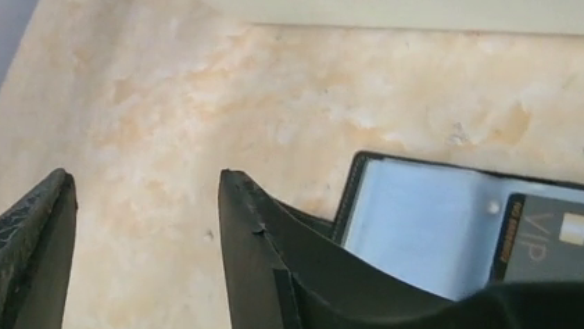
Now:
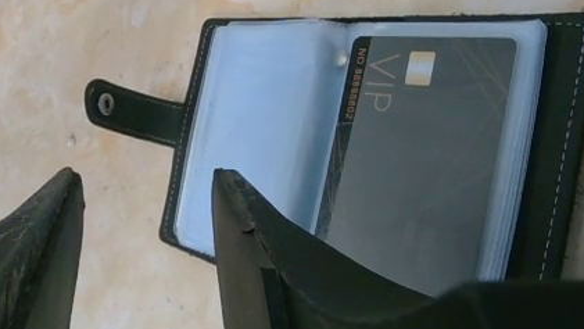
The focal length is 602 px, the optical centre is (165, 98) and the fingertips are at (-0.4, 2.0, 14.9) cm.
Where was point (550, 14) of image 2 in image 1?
out of view
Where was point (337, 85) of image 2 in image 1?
[491, 230]
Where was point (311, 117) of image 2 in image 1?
[465, 254]
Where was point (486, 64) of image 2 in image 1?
out of view
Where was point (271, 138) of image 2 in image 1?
[424, 265]
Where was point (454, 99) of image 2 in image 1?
out of view
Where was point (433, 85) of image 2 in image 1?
out of view
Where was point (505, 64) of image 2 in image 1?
out of view
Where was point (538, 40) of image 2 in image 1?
out of view
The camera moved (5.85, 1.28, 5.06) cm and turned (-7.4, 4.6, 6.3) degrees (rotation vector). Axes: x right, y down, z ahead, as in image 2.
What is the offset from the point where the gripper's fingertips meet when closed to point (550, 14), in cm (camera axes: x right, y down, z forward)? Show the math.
In image 1: out of view, so can't triangulate
Estimated depth ≈ 16.8 cm
Right of the camera ≈ 10.9 cm
Down from the camera ≈ -2.4 cm
From the fingertips = (right, down, depth) − fingertips = (10.9, -2.4, 16.8) − (-0.4, 2.0, 14.9) = (11.3, -4.4, 1.9) cm
If I closed now, would that point be between the fingertips? no
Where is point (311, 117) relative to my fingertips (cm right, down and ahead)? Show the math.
In image 1: (465, 254)
Lens distortion: small
With the camera's turn undone = (465, 254) rotated by (7.4, -4.6, -6.3) degrees = (412, 140)
Shift in x = 412 − 311 = 101 px
Pixels from centre = 412 − 165 = 247 px
Depth = (focal length × move right − pixels from centre × move ahead) / shift = (602 × 5.85 − 247 × 5.06) / 101 = (3521.7 − 1249.82) / 101 = 2271.88 / 101 = 22.5 cm
Right of the camera = (x − centre x) × depth / focal length = (311 − 165) × 22.5 / 602 = 5.5 cm
Down from the camera = (y − centre y) × depth / focal length = (117 − 98) × 22.5 / 602 = 0.7 cm
From the fingertips = (right, down, depth) − fingertips = (5.5, 0.7, 22.5) − (-0.4, 2.0, 14.9) = (5.9, -1.3, 7.6) cm
If I closed now, would that point be between the fingertips? no
